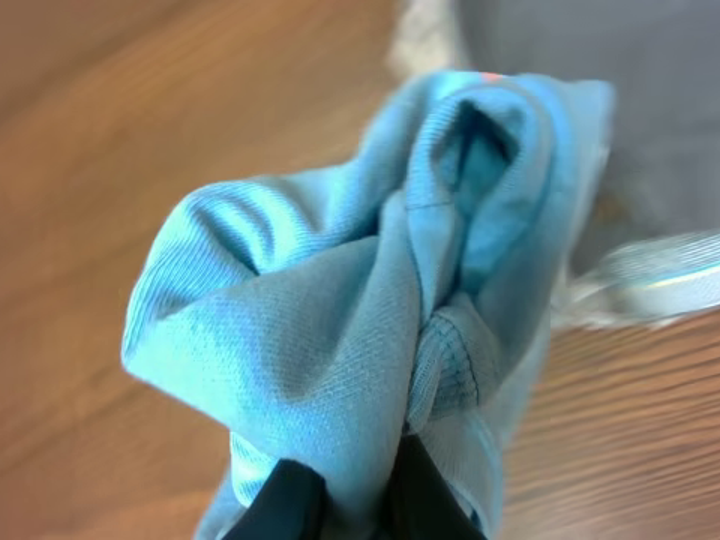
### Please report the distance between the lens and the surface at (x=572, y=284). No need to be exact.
About 28 centimeters.

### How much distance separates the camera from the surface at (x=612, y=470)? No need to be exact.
About 34 centimeters.

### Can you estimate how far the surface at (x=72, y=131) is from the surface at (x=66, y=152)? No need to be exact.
About 2 centimeters.

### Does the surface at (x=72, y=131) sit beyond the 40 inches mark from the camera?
No.

